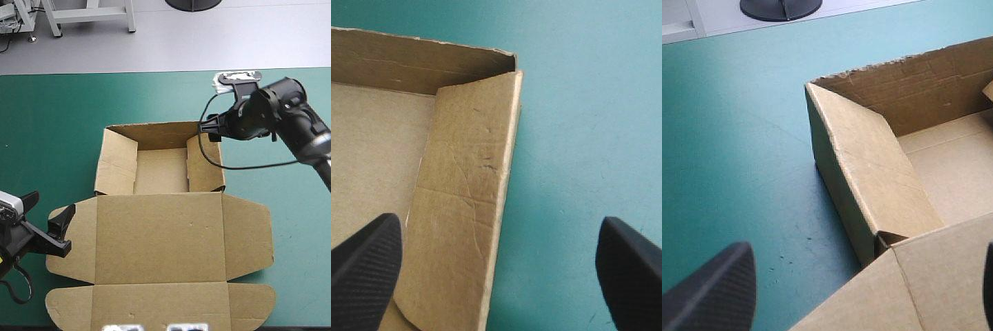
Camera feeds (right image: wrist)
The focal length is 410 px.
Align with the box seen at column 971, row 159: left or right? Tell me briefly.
It's right for the box seen at column 971, row 159.
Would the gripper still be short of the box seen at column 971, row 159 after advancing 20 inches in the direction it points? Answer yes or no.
no
